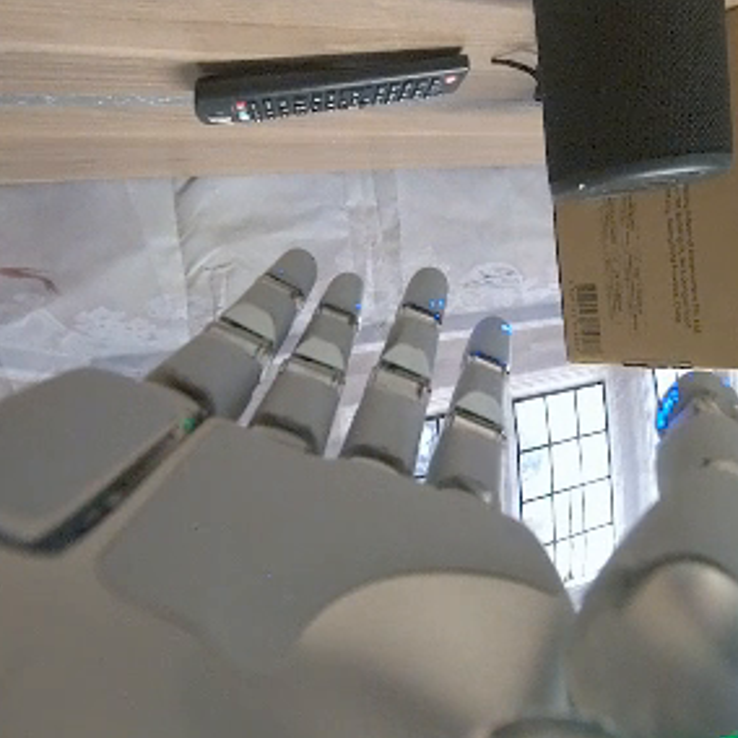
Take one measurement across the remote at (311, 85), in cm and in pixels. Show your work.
Physical span ≈ 16.7 cm
Edge pixels: (195, 102), (467, 64)
Span in pixels = √((467 − 195)² + (102 − 64)²) = 275 px
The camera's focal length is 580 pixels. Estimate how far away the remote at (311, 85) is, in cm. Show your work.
Distance = focal length × physical span / span in pixels = 580 × 16.7 / 275 = 35.2 cm
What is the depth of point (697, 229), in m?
0.378
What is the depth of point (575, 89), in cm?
25.1
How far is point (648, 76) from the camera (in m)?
0.236
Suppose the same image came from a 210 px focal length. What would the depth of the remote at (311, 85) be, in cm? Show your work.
Distance = focal length × physical span / span in pixels = 210 × 16.7 / 275 = 12.8 cm
